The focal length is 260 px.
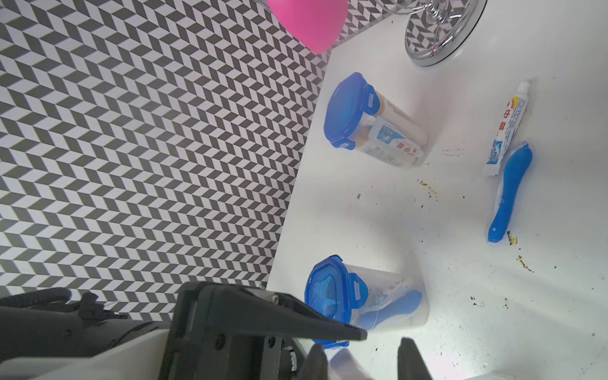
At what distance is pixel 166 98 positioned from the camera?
2.227 feet

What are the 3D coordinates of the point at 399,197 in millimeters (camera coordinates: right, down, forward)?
(154, 11, 394)

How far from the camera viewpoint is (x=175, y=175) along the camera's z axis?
707 mm

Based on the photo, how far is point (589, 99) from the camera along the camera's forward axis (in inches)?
8.40

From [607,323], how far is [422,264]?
183mm

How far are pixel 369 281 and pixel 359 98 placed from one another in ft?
0.668

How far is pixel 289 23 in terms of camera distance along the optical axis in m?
0.367

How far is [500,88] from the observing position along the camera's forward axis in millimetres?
296

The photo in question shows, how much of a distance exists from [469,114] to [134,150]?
686 mm

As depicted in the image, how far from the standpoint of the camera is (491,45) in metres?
0.322

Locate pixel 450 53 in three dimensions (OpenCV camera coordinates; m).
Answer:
(0.227, -0.196, 0.381)

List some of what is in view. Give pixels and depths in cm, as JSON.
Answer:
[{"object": "loose blue plastic toothbrush", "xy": [510, 193], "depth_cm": 24.8}]

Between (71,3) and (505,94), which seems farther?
(71,3)

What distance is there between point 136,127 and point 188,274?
35.6 centimetres

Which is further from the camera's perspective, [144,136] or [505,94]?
[144,136]

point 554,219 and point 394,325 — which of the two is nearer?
point 554,219

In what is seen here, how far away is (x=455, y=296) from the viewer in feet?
0.909

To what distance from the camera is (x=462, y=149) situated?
31.9cm
